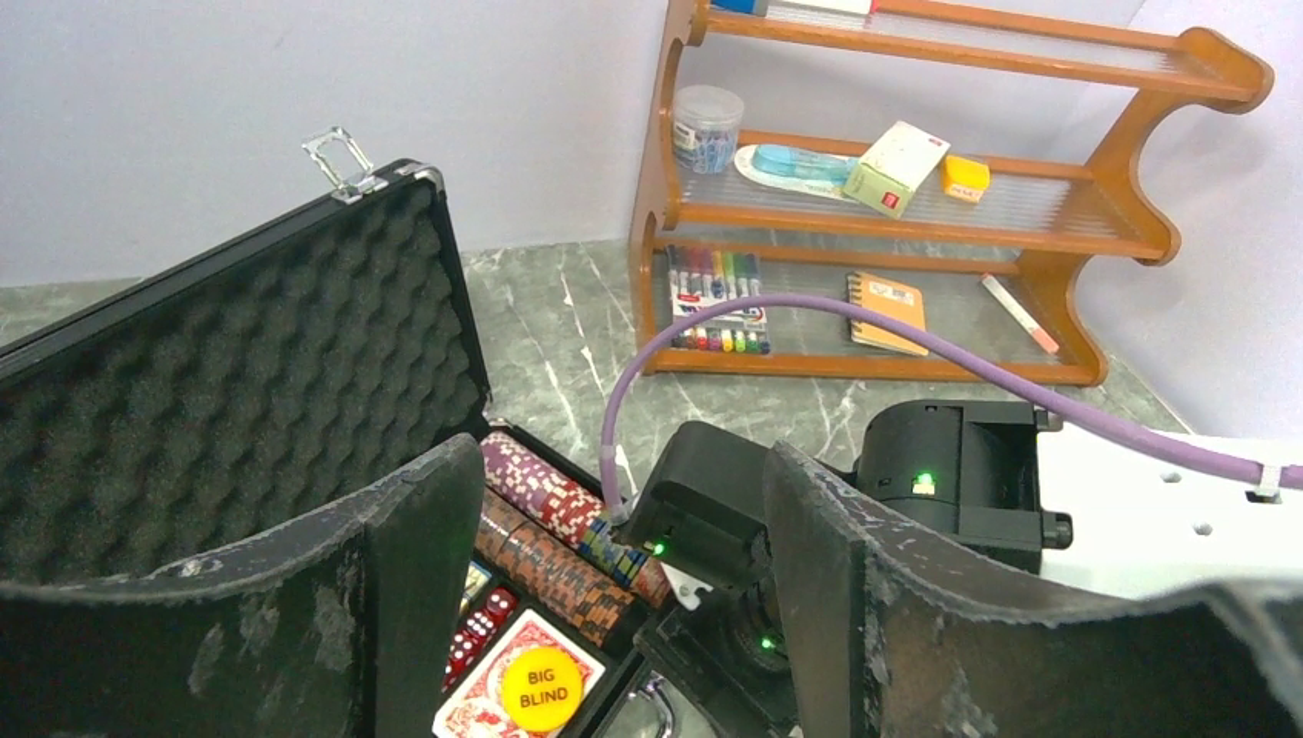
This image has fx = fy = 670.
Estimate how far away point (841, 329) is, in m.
0.702
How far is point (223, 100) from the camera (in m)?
0.526
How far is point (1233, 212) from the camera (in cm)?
67.2
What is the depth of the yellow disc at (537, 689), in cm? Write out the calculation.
Physical size ≈ 4.7 cm
Edge pixels: (503, 689), (581, 689)
Apparent size = 581 − 503 = 78 px
Depth = focal length × physical size ÷ apparent size = 670 × 4.7 ÷ 78 = 40.4 cm
